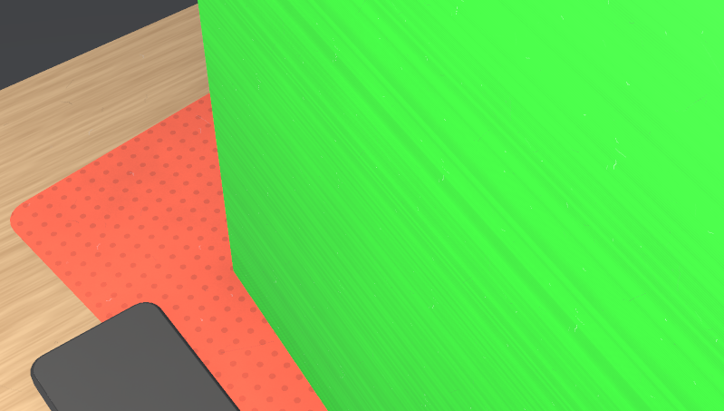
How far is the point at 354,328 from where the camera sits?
47.2 centimetres

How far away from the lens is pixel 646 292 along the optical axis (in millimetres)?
267

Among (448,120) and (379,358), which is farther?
(379,358)

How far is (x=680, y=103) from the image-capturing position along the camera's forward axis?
228mm

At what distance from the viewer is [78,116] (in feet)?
2.29

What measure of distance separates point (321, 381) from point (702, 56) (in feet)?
1.19

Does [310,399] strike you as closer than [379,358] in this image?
No

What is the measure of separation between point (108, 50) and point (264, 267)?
247mm

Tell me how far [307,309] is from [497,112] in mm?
245

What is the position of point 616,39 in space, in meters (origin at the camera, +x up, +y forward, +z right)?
(0.034, 0.239, 0.053)

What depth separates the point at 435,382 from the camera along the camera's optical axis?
414 mm

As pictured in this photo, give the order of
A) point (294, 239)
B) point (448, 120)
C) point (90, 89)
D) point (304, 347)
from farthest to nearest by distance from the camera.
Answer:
point (90, 89) → point (304, 347) → point (294, 239) → point (448, 120)

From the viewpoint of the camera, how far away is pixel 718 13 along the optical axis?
20.9cm

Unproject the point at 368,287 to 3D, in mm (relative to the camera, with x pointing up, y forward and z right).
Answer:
(-31, 437, 2)

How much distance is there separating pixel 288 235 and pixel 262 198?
24 millimetres

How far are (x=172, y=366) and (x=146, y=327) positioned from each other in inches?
1.13

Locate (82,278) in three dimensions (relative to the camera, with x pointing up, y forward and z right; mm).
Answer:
(-38, 615, -149)

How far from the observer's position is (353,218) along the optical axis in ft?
1.38

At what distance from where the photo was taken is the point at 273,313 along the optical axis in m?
0.58

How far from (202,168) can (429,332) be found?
11.81 inches

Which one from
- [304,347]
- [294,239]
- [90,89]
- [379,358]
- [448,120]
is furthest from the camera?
[90,89]

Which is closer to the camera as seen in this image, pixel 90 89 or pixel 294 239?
pixel 294 239

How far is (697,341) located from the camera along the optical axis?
0.842 feet
